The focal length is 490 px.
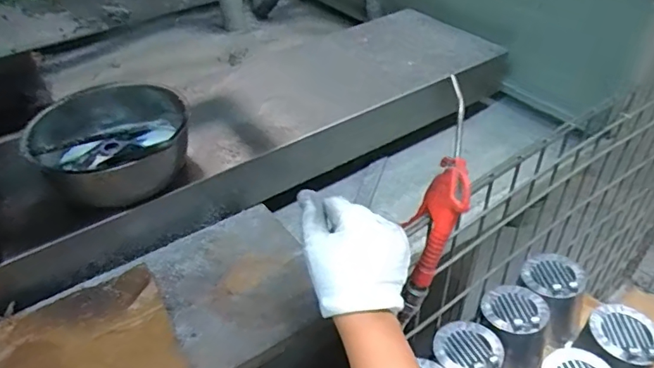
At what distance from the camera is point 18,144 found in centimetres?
53.6

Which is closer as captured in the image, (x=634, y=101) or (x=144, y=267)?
(x=144, y=267)

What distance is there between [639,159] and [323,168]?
0.542 m

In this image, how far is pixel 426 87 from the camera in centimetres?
75.4

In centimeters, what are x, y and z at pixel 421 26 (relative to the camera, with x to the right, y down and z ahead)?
(17.4, -29.1, 91.4)

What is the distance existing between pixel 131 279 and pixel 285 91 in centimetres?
36.7

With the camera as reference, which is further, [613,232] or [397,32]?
[613,232]

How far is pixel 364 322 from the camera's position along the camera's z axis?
399 millimetres

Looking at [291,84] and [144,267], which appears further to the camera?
[291,84]

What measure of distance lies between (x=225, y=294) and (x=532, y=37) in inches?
26.51

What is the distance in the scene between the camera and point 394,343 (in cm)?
38.8

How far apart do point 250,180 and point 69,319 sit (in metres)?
0.268

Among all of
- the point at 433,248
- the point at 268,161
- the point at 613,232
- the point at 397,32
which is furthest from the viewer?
the point at 613,232

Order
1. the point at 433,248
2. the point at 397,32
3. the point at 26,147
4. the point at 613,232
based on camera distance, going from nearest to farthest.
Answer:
the point at 433,248 < the point at 26,147 < the point at 397,32 < the point at 613,232

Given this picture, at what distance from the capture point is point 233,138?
2.177 ft

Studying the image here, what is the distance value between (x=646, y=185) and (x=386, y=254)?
76.9 centimetres

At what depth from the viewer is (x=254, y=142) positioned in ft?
2.177

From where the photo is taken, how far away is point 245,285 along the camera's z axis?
544 millimetres

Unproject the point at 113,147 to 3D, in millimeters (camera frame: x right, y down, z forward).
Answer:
(-265, -45, 594)

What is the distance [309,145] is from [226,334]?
11.68 inches

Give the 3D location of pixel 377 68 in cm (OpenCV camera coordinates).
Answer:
(8.1, -18.9, 79.9)

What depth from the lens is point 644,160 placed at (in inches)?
34.21

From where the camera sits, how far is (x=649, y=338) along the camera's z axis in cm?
63.5
